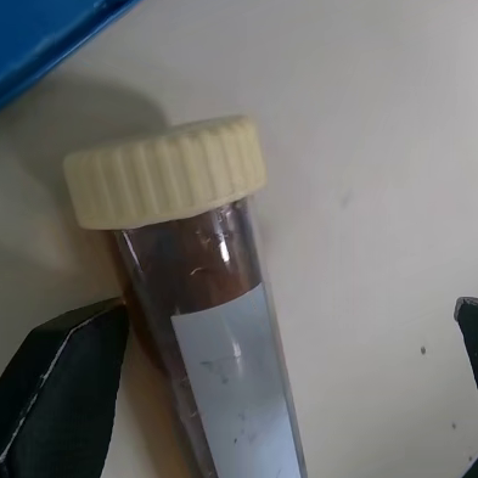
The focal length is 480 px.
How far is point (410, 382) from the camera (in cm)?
16.5
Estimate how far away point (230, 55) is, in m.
0.11
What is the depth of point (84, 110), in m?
0.10
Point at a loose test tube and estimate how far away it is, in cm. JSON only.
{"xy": [219, 380], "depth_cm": 9.3}
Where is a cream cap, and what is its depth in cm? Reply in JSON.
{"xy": [164, 169], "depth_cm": 7.9}
